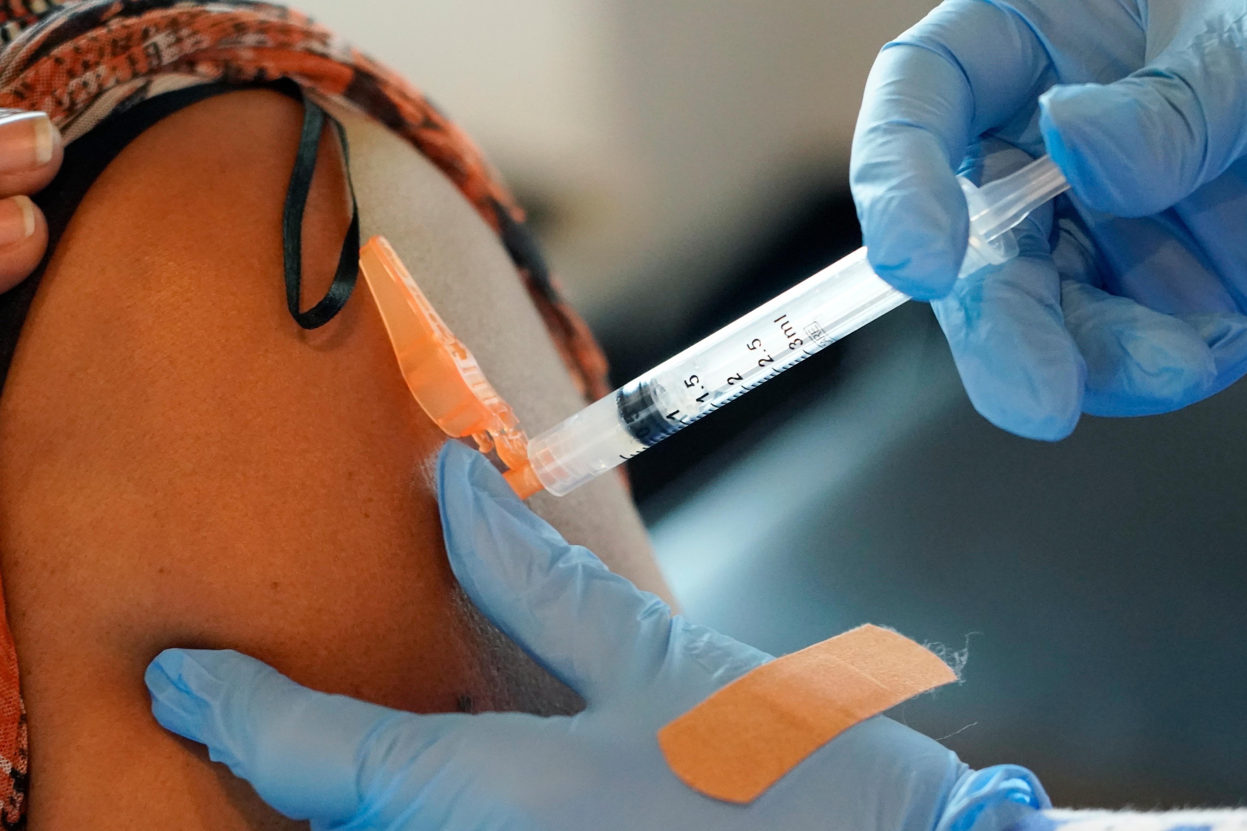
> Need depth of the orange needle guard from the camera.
Roughly 6.6 in.
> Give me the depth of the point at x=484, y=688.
Roughly 6.6 in.
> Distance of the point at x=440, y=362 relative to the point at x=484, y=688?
Roughly 2.2 in.
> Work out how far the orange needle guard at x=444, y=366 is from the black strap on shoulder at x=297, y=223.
Roughly 1.4 in.
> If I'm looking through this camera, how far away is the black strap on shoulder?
Roughly 6.6 in.
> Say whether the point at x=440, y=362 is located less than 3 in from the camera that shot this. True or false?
False.
